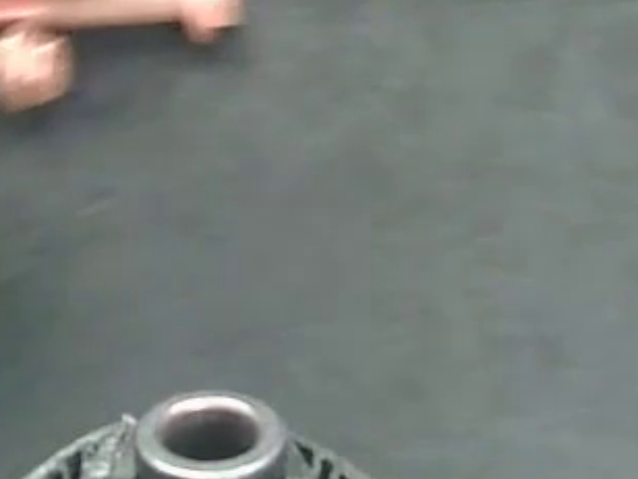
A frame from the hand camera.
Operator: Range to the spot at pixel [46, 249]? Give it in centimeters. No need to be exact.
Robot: approximately 23 cm
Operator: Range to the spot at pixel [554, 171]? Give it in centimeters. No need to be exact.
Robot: approximately 24 cm
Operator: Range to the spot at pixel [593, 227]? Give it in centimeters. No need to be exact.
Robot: approximately 23 cm
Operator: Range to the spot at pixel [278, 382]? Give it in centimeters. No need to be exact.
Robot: approximately 22 cm
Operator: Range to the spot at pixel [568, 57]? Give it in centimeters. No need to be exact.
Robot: approximately 24 cm
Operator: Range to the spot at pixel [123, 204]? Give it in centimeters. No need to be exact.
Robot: approximately 23 cm
